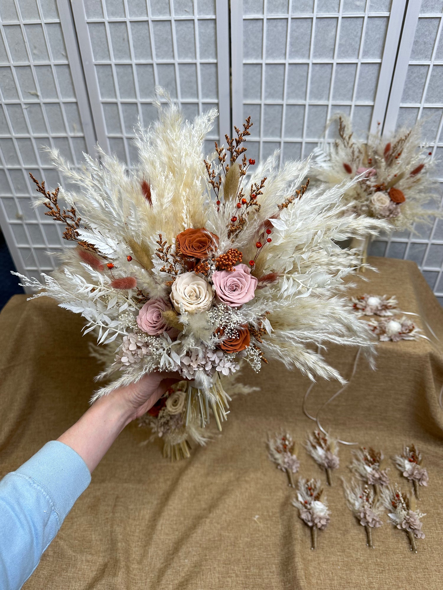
Would a ruler show the dried flower bouquet located at <201, 266> as wider than 19 centimetres? (Y/N) -> Y
Find the true width of the terracotta orange rose located at <196, 242>. Tell me briefly. -> It's about 5 centimetres across.
How far is the terracotta orange rose located at <196, 242> from where the picture was taken? Tell me briefly. -> Around 53 centimetres.
